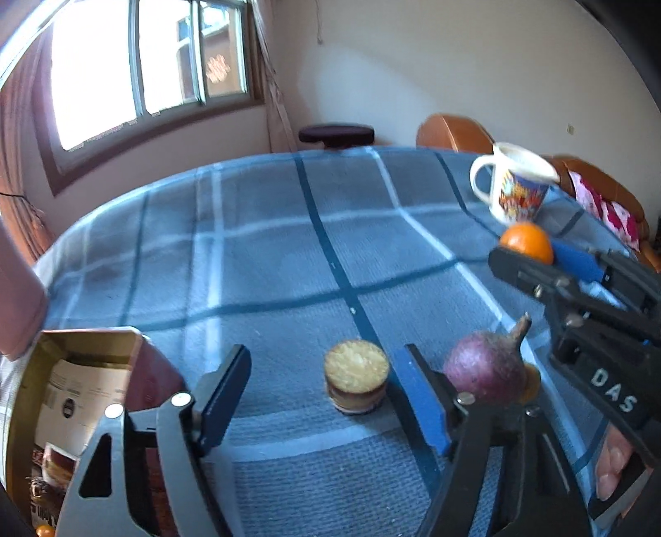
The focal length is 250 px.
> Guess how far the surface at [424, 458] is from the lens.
That's 10.1 centimetres.
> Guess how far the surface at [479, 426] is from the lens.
That's 5.4 centimetres.
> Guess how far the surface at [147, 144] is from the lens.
That's 87.6 centimetres.
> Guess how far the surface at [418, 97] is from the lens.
That's 162.5 centimetres.
